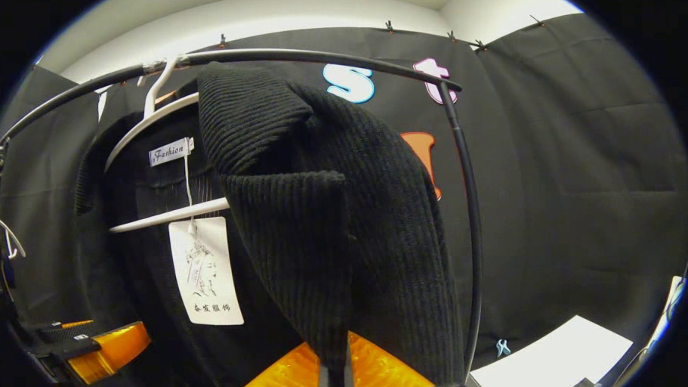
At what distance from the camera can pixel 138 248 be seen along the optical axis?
6.78 inches

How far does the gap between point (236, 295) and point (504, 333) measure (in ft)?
4.68

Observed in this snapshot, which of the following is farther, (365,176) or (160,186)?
(160,186)

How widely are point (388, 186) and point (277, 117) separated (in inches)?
2.71

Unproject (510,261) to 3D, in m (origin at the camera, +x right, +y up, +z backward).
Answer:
(0.825, -0.343, -0.935)

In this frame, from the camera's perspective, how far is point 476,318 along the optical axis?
338mm

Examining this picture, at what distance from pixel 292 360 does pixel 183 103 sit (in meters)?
0.22

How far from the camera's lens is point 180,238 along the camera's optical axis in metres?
0.17

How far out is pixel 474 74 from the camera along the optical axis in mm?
1146

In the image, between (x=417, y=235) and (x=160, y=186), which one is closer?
(x=417, y=235)

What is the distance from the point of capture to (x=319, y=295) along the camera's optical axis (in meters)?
0.10

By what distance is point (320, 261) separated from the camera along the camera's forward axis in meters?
0.10

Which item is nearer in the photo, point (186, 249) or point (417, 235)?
point (417, 235)

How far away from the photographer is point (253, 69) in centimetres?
14.0

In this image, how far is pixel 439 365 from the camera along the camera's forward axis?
99 millimetres

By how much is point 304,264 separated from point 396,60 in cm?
132.2

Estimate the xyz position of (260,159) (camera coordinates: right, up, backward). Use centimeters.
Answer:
(-4.0, 2.0, -11.1)
